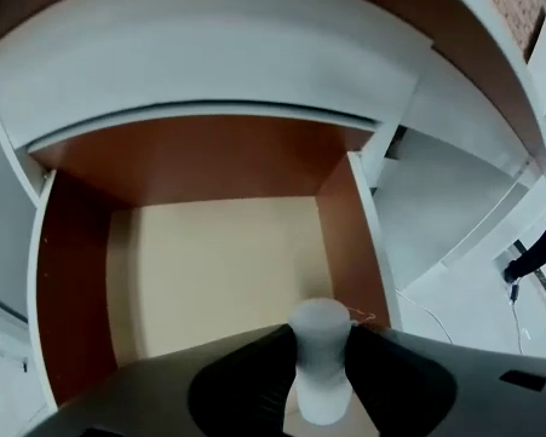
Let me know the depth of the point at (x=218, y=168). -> 19.8 centimetres
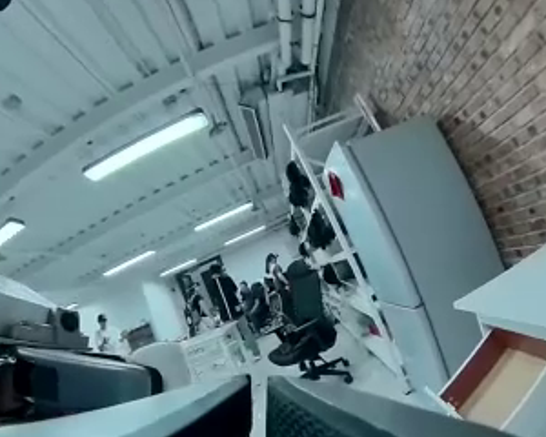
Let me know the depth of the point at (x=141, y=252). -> 431.9 centimetres
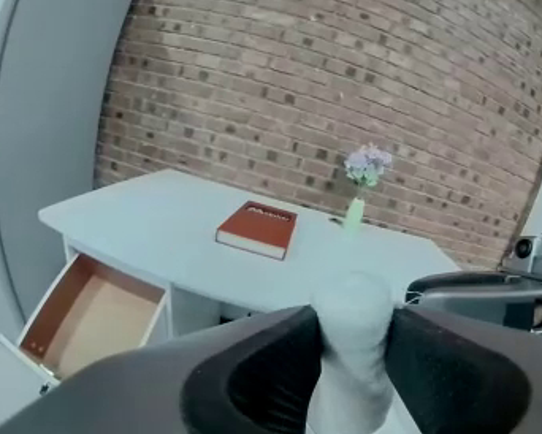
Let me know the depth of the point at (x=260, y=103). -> 97.2 centimetres
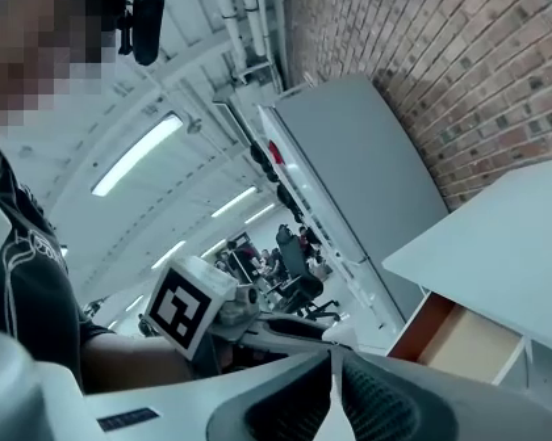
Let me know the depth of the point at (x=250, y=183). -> 412.0 centimetres
